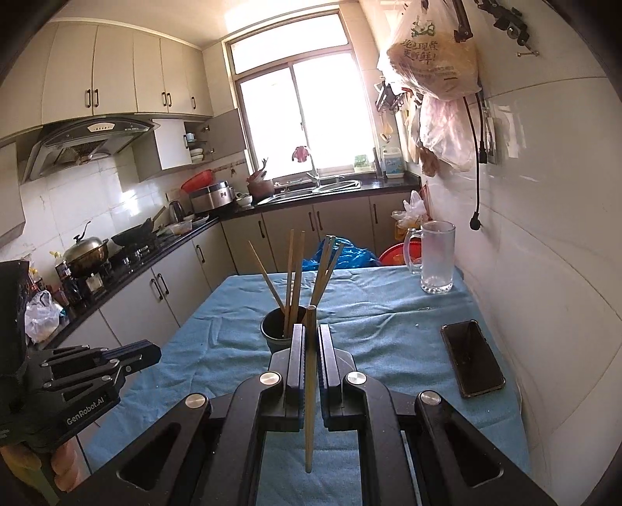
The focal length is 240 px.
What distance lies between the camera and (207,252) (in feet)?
5.12

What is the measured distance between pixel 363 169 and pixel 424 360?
1.82 m

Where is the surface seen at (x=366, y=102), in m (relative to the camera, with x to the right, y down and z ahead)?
(0.496, -1.387, 1.597)

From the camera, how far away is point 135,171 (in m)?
1.41

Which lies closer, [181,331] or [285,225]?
[181,331]

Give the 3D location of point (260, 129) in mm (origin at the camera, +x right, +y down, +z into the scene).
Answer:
(-433, -1299, 1935)

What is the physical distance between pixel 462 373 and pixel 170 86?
2.26 metres

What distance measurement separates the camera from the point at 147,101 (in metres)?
1.05

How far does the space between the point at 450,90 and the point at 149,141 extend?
6.025ft

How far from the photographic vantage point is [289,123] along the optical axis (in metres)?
1.86

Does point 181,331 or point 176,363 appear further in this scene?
point 181,331

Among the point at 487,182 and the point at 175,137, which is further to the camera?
the point at 175,137

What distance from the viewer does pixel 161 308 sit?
1.12m

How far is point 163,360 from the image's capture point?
0.45m

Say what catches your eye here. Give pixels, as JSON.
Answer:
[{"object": "range hood", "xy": [89, 136]}, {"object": "bright window", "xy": [303, 113]}]

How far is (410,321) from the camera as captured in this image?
17.02 inches

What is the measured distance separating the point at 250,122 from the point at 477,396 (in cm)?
242.3

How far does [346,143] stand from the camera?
183.7 cm
